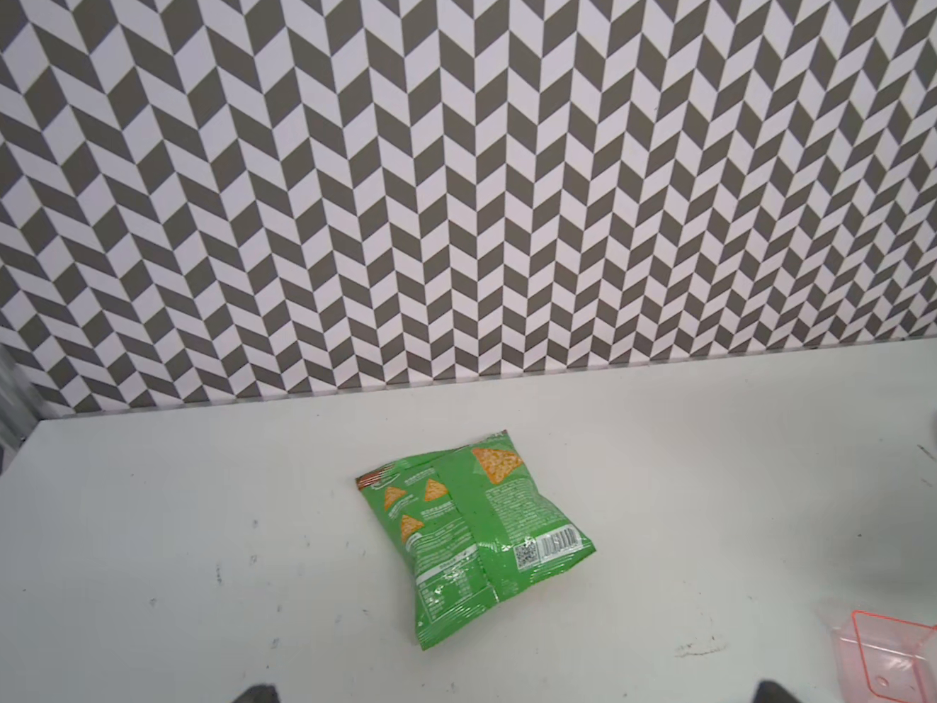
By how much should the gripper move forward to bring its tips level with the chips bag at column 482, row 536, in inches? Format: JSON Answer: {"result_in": 7.5}
